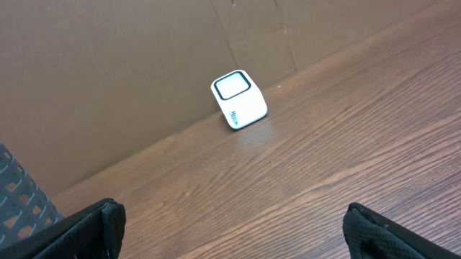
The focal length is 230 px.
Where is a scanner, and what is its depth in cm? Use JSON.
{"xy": [239, 100], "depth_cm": 48.4}
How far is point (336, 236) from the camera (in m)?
0.240
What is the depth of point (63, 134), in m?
0.593
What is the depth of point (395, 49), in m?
0.523
